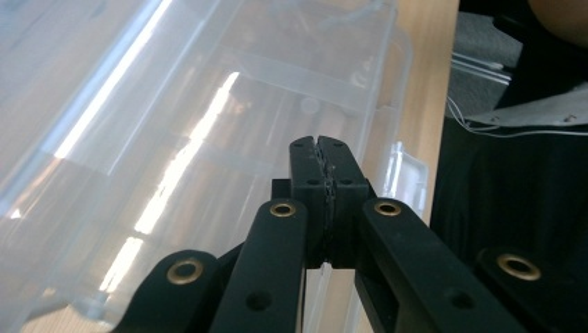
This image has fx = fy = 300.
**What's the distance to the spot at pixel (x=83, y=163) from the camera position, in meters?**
0.328

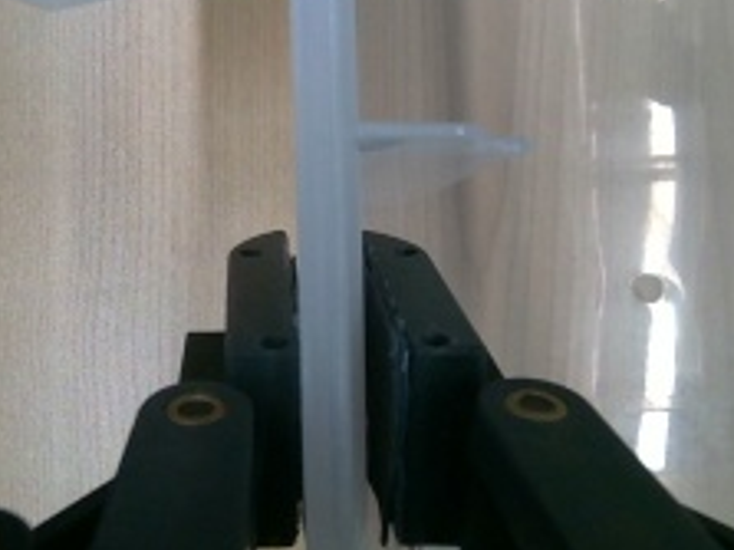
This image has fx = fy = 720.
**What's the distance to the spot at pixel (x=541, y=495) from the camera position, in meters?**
0.060

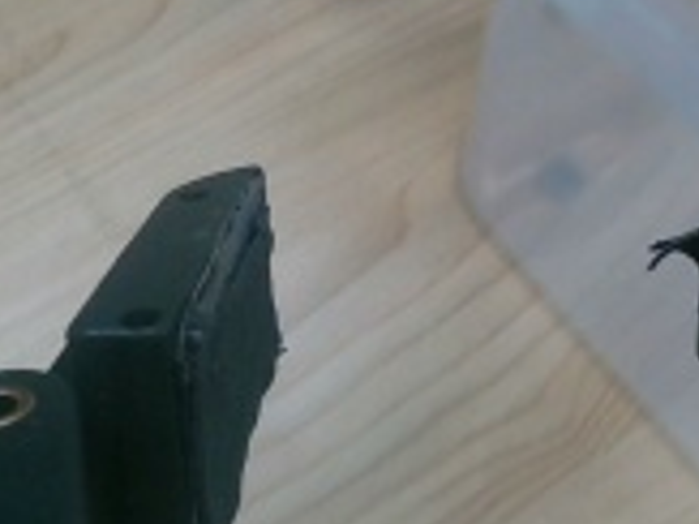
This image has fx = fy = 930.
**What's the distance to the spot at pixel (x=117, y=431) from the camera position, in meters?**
0.081

